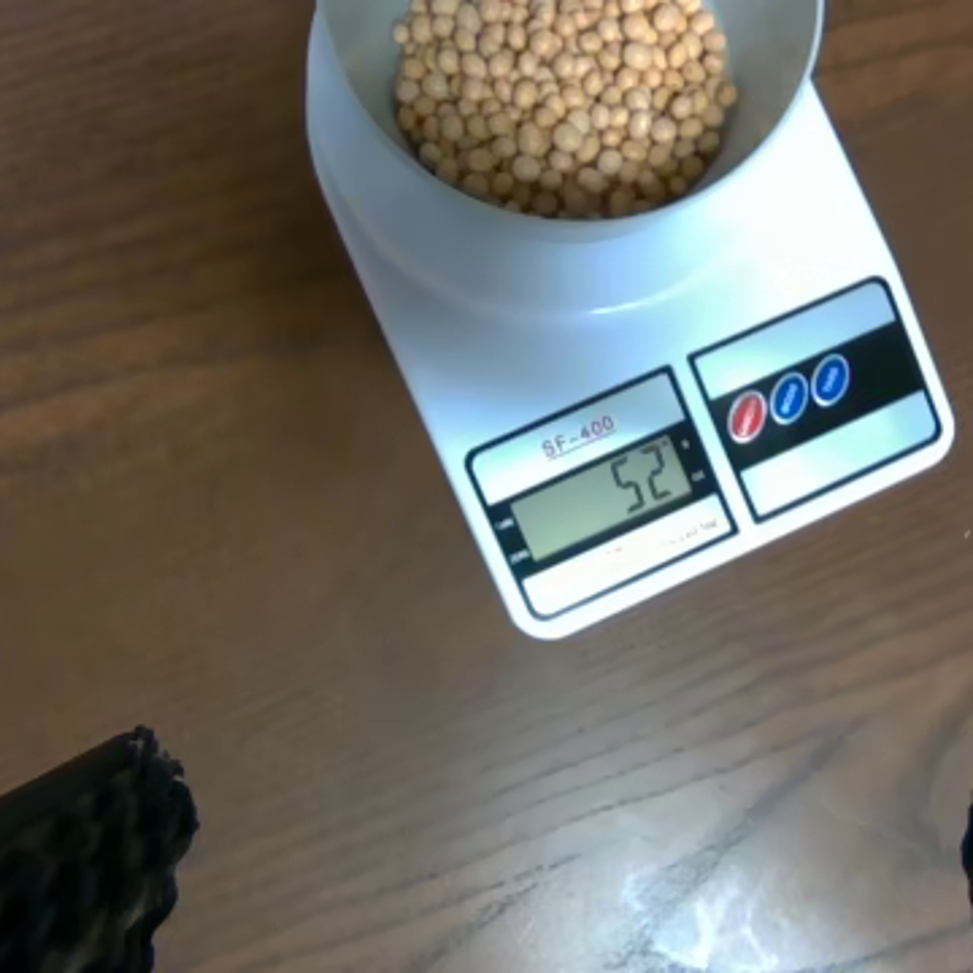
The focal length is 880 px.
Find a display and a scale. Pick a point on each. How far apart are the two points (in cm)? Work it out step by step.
Display: at (628, 485), depth ≈ 26.3 cm
Scale: at (671, 377), depth ≈ 26.4 cm
Offset in the image plane ≈ 3.5 cm
Depth offset = 26.4 − 26.3 = 0.1 cm
Straight-line distance = √(offset in the image plane² + depth offset²) = √(3.5² + 0.1²) = 3.5 cm
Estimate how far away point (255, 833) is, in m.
0.26
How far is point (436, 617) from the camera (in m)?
0.27
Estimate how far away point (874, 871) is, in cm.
28.0
